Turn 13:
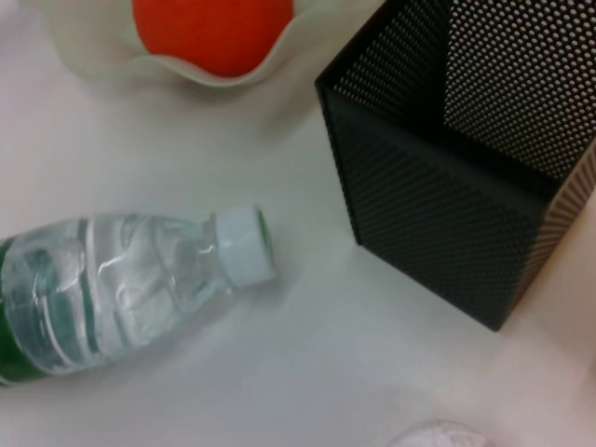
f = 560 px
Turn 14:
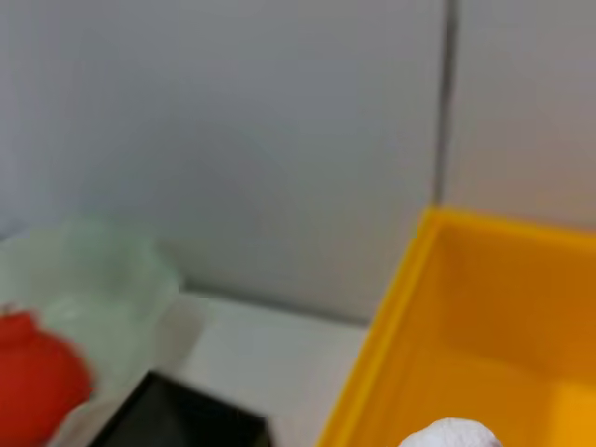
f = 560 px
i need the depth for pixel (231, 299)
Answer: 18.8 in
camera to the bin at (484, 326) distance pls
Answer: 14.4 in
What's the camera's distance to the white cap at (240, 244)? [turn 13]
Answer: 8.9 in
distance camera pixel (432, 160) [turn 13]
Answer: 6.1 in
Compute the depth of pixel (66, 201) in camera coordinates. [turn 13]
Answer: 11.6 in
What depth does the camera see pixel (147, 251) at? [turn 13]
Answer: 8.5 in
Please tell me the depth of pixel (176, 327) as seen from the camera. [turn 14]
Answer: 17.2 in
